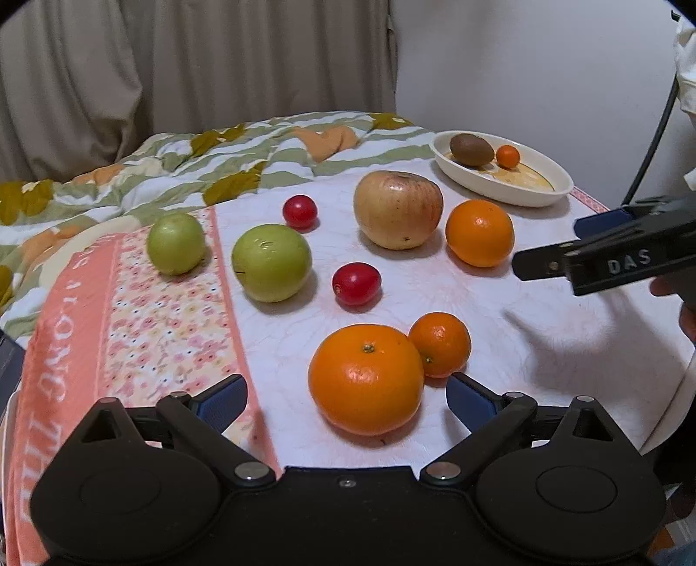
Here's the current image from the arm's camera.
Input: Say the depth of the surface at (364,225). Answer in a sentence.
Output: The depth of the surface at (364,225) is 24.7 cm.
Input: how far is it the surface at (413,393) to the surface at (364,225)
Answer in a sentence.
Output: distance from the surface at (413,393) to the surface at (364,225) is roughly 14.5 cm
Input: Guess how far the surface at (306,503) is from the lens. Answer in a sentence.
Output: The estimated depth of the surface at (306,503) from the camera is 5.3 cm.
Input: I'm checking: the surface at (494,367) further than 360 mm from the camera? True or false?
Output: false
